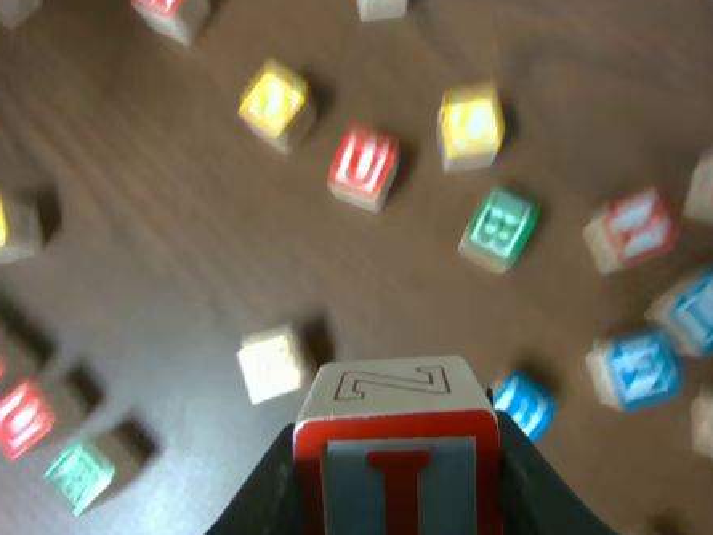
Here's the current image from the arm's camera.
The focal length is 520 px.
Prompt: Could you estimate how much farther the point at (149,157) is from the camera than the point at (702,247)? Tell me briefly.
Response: Roughly 48 mm.

